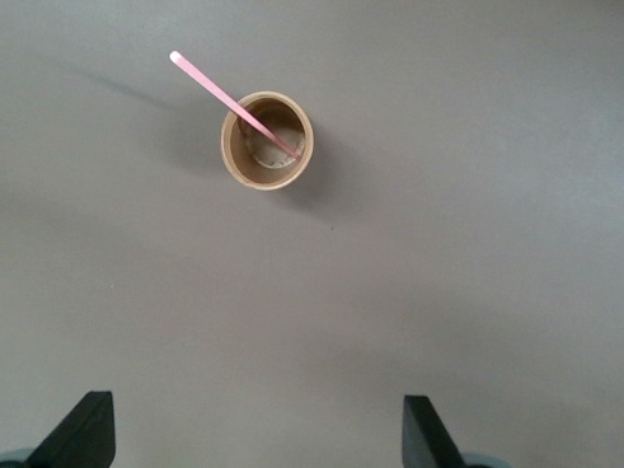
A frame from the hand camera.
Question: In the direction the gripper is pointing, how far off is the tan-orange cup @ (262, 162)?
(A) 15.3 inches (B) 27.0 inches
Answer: (A)

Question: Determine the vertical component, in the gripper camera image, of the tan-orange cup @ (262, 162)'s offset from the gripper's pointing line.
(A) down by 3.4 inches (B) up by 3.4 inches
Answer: (B)

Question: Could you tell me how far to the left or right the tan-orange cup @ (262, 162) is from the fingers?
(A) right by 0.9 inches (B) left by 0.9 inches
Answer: (B)

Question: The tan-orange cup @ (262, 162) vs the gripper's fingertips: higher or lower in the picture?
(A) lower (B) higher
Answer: (B)

